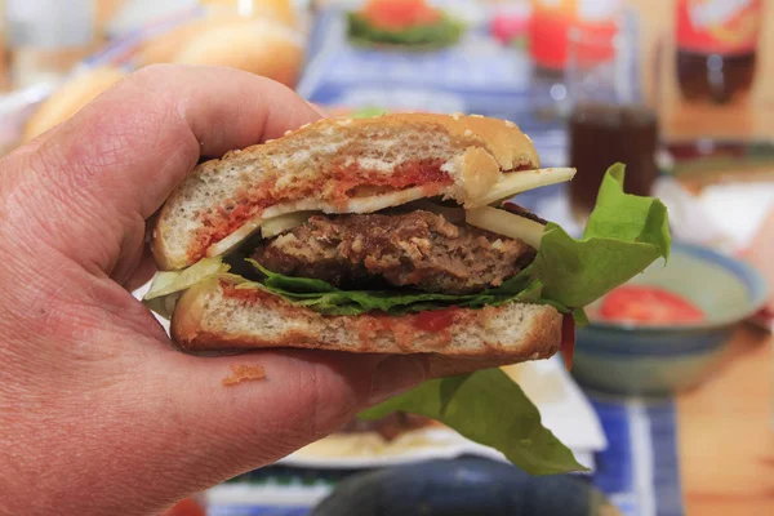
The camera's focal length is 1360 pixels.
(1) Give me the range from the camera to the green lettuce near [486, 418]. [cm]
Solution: approximately 39.8 centimeters
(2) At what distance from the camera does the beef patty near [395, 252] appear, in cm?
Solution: approximately 35.0 centimeters
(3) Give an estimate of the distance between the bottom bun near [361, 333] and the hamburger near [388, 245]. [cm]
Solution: approximately 2.4 centimeters
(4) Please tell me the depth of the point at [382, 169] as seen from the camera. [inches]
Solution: approximately 13.7 inches
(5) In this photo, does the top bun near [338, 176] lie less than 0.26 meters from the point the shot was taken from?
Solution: nope
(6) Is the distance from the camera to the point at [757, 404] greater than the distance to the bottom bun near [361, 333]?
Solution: yep
